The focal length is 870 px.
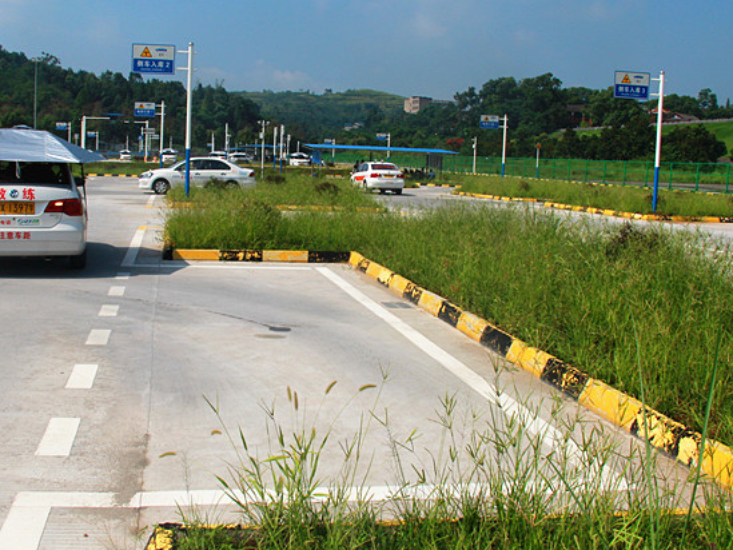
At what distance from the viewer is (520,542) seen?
134 inches

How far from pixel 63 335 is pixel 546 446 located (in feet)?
15.7

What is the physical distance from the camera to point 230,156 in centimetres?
7882

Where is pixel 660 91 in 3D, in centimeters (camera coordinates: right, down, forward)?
(923, -579, 2807)

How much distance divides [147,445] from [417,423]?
68.4 inches

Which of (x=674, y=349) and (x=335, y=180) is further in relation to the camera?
(x=335, y=180)

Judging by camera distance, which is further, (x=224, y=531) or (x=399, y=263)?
(x=399, y=263)

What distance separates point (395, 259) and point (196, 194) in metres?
8.32

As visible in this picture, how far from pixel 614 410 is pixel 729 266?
3218mm

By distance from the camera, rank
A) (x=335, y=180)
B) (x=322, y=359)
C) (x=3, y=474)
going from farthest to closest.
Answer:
1. (x=335, y=180)
2. (x=322, y=359)
3. (x=3, y=474)

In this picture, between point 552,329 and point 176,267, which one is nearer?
point 552,329

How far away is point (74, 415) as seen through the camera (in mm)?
5679

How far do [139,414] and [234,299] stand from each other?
4.67 meters

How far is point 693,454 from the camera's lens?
519 centimetres

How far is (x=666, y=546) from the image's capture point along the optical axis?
334 centimetres

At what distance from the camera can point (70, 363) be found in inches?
276

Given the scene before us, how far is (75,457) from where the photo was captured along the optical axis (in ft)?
16.2

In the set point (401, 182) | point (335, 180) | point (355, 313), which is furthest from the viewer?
point (401, 182)

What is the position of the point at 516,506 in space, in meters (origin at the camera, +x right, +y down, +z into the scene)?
(0.59, 0.92, 3.54)

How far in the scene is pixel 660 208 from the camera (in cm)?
2951

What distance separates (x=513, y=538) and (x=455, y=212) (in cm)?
1146

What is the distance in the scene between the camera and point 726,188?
4550 centimetres

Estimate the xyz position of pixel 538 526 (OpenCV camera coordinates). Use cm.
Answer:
(66, 96, 341)
